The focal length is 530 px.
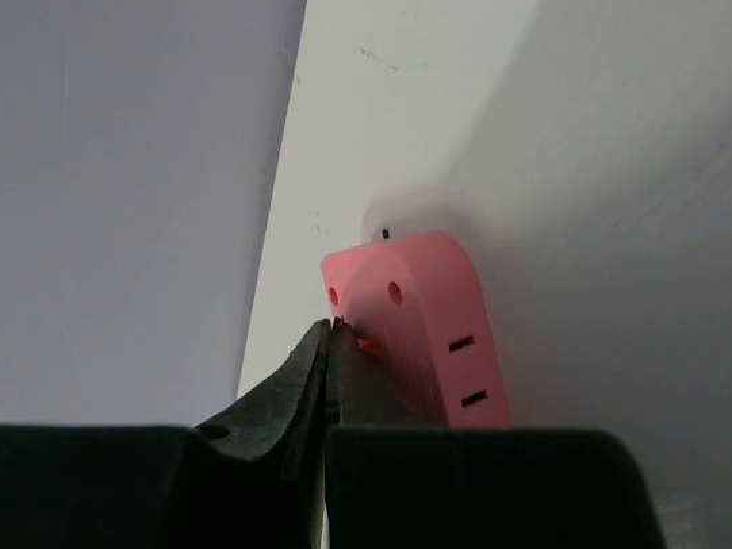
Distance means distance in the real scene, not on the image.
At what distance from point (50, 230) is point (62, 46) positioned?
76 millimetres

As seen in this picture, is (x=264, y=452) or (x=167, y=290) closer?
(x=264, y=452)

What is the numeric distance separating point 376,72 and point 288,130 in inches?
2.55

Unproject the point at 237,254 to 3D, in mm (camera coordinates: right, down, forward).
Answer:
(-63, -10, 259)

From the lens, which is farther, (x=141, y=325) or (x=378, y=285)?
(x=141, y=325)

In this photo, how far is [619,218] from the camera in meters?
0.084

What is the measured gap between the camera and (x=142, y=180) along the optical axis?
0.631 ft

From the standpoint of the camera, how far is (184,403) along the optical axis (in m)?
0.379

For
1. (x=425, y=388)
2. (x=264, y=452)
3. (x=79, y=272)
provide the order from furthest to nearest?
(x=79, y=272), (x=425, y=388), (x=264, y=452)

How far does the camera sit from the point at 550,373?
0.105 m

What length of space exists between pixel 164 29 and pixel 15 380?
20.0 centimetres

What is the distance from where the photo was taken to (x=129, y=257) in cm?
22.3

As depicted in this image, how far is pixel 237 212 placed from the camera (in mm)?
233

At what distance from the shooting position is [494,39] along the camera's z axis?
0.316 ft

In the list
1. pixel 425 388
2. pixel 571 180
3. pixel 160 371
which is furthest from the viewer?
pixel 160 371

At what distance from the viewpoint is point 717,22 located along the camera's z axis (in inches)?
2.57

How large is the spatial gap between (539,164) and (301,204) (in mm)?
114

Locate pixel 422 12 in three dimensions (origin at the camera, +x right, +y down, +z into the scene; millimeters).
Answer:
(12, -55, 111)

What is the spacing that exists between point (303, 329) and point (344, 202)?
0.265ft

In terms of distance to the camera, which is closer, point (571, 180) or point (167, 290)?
point (571, 180)

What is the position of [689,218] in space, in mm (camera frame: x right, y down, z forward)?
(45, -8, 74)

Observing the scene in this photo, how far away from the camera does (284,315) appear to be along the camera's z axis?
246 mm
